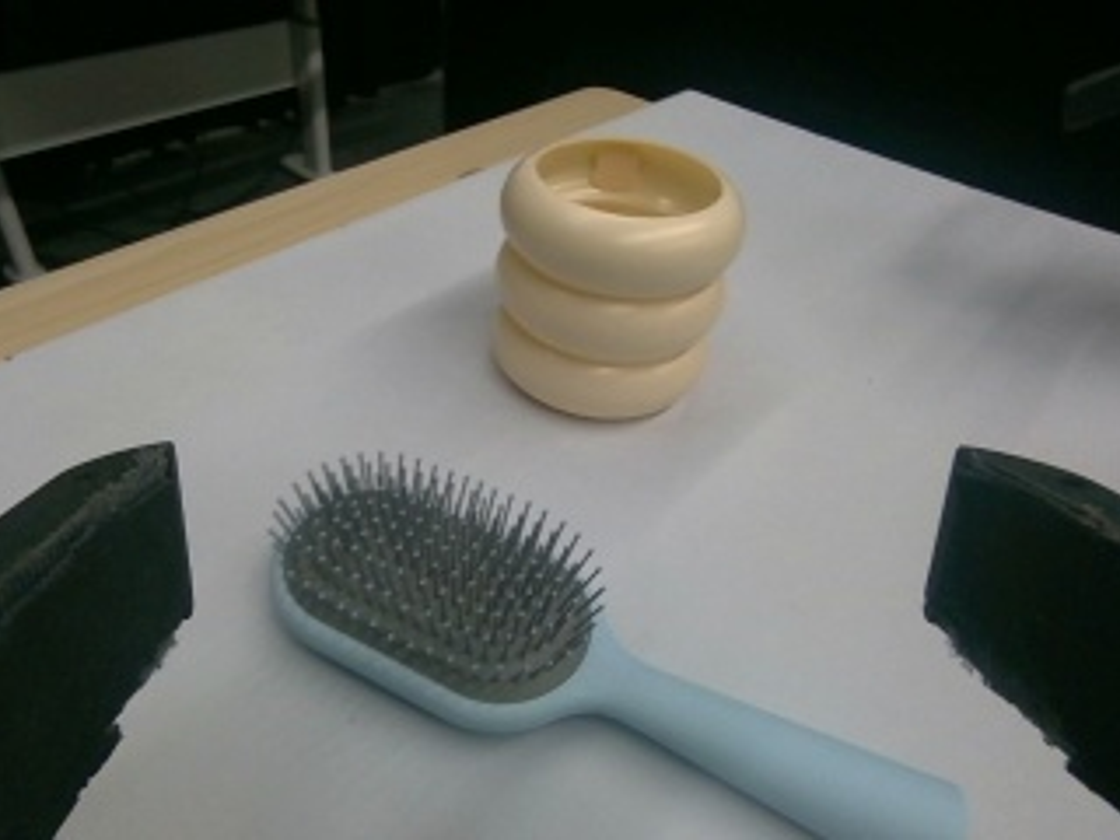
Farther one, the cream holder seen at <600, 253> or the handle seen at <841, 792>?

I think the cream holder.

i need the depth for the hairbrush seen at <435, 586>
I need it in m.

0.247 meters.

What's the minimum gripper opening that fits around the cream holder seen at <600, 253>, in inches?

About 3.7 inches.

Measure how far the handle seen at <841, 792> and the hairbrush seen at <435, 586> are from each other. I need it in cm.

About 13.1 centimeters.

